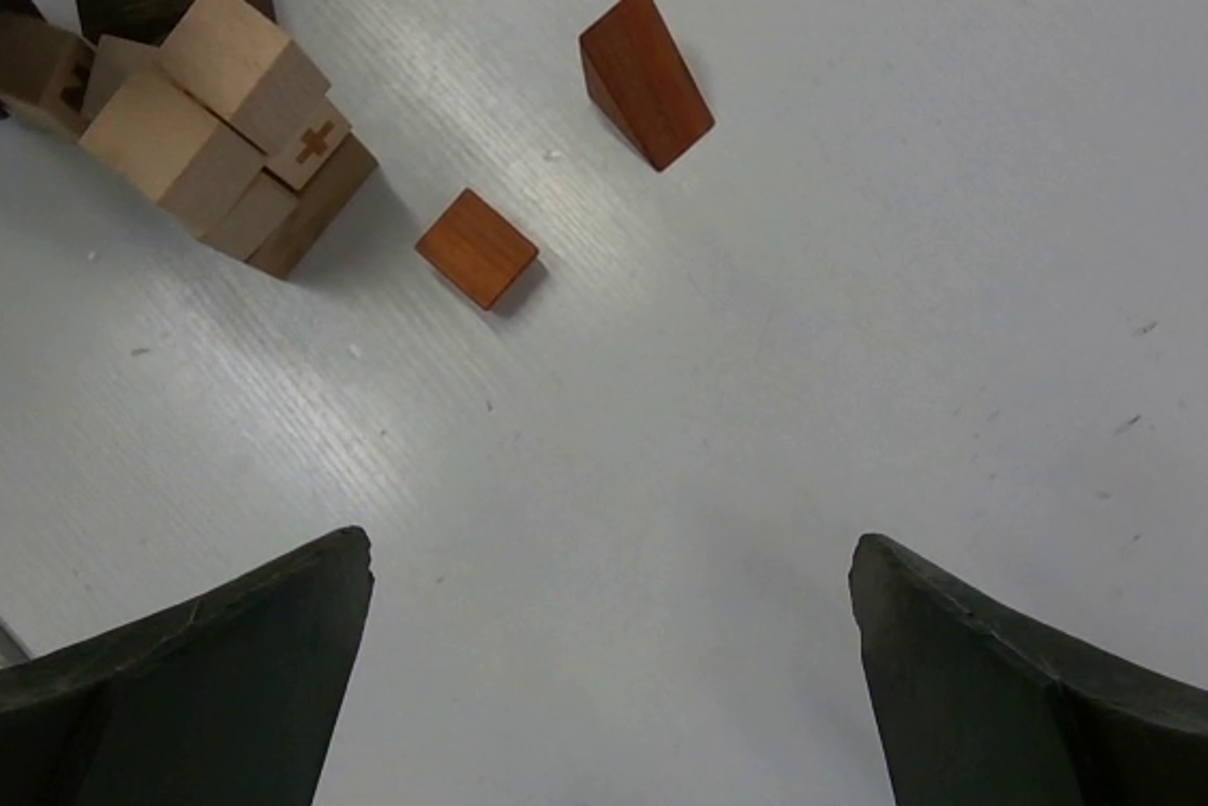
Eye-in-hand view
Side to side, the width of the small reddish-brown cube is about 35 millimeters.
Looking through the camera, the reddish-brown wedge is about 297 millimeters away.
The camera sees the small reddish-brown cube at a depth of 303 millimeters.
